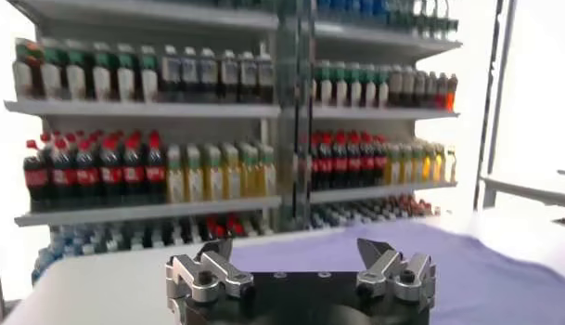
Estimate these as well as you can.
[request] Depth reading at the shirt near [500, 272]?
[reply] 47.4 centimetres
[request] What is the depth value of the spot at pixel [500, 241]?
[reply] 58.4 centimetres
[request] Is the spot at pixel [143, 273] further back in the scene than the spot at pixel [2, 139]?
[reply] no
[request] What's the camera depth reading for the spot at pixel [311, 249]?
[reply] 54.3 centimetres
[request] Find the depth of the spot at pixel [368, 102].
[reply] 101.2 centimetres
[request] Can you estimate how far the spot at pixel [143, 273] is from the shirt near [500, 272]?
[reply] 55.6 centimetres
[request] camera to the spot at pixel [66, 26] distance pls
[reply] 86.9 centimetres
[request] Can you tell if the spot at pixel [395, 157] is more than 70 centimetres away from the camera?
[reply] yes
